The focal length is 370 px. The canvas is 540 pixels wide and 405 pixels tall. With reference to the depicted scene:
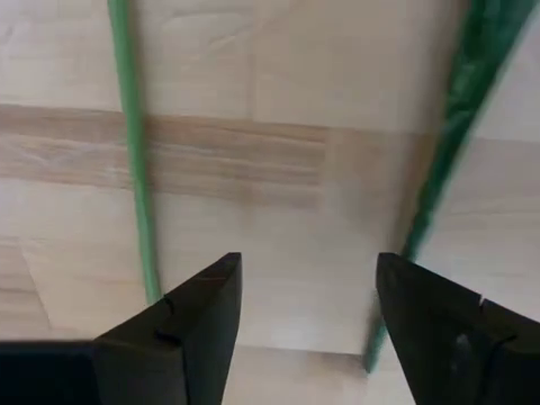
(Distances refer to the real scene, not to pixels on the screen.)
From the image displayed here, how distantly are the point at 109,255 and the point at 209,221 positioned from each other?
40 millimetres

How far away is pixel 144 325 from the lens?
2.47 inches

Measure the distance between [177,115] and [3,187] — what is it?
63 millimetres

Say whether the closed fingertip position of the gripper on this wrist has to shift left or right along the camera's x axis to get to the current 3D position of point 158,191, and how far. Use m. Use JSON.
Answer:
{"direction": "left", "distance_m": 0.045}

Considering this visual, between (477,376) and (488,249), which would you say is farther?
(488,249)

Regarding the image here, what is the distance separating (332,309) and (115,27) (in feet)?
0.36

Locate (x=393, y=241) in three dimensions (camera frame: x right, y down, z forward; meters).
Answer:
(0.039, 0.012, 0.115)

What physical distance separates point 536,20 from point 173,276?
125 millimetres

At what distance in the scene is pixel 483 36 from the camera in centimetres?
8.3

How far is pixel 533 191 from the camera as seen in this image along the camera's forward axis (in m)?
0.10

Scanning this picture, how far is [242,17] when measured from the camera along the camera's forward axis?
0.08 metres

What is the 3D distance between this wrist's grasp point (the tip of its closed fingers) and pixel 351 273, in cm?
2.2

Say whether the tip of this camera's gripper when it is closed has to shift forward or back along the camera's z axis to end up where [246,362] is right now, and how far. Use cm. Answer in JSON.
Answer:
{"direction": "forward", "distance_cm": 4.4}

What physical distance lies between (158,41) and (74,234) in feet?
0.23

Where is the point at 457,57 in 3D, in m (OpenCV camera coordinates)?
(0.044, -0.034, 0.085)

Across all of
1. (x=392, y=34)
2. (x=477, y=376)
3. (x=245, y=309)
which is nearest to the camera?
(x=477, y=376)

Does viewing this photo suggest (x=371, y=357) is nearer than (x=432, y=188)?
No

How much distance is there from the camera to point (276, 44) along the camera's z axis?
86mm

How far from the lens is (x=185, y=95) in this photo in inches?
3.70

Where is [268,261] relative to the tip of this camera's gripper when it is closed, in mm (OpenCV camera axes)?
(-12, 1, 13)

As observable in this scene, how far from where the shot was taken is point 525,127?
9.3 centimetres

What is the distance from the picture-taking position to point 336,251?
0.12m

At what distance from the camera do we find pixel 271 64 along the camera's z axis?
0.09 m

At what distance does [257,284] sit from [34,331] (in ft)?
0.33

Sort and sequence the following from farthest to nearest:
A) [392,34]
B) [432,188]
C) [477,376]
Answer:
1. [432,188]
2. [392,34]
3. [477,376]

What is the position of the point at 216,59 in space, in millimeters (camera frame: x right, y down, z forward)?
(-13, -35, 89)
